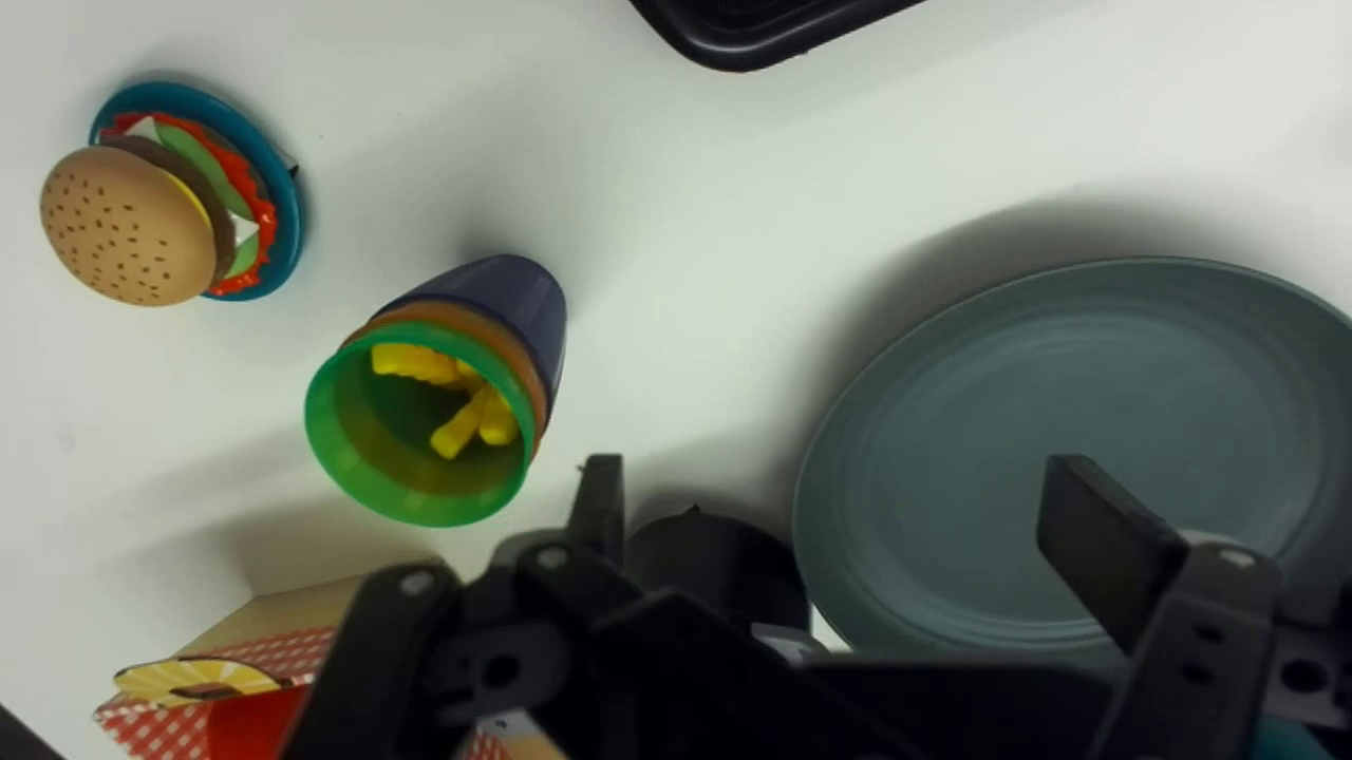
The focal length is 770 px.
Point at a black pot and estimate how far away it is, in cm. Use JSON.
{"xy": [707, 561], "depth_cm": 35.8}
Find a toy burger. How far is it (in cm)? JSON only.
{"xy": [131, 226], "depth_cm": 29.1}
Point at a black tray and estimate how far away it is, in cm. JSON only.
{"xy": [738, 48], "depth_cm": 27.0}
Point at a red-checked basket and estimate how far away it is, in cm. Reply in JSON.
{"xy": [160, 729], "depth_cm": 41.9}
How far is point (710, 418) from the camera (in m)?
0.380
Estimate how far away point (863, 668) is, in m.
0.095
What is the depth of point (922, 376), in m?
0.343
